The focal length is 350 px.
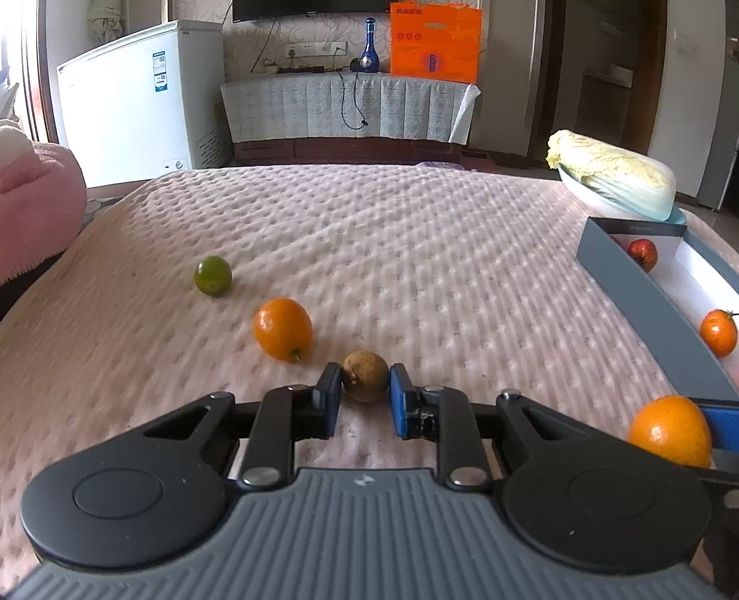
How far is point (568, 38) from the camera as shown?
7.103 feet

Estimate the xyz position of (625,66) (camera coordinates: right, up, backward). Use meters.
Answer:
(2.551, 2.290, -2.165)

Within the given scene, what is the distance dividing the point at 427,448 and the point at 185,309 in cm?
17.3

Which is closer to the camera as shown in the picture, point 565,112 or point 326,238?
point 326,238

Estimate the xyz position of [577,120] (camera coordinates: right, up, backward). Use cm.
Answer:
(206.8, 175.3, -268.9)

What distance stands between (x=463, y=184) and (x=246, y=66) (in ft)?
6.31

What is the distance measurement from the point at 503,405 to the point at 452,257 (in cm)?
18.8

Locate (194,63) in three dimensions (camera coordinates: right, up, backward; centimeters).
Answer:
(-82.1, 110.4, -121.7)

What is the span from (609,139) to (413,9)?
2.21m

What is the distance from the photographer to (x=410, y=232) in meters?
0.30

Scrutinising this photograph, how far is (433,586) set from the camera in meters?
0.04

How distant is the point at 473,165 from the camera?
1698 mm

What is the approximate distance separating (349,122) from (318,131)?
0.16 m

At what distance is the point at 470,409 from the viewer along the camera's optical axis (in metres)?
0.09

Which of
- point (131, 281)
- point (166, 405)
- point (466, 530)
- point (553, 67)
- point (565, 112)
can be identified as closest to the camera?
point (466, 530)

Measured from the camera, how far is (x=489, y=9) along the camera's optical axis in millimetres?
1350

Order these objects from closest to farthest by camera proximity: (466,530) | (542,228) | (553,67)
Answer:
(466,530), (542,228), (553,67)

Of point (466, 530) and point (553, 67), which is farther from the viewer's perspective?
point (553, 67)

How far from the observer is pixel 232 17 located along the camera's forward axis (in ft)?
4.49

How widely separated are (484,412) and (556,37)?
11.904 feet

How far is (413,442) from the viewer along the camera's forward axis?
0.15 m

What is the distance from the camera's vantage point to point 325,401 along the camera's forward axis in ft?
0.36

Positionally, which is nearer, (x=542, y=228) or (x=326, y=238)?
(x=326, y=238)
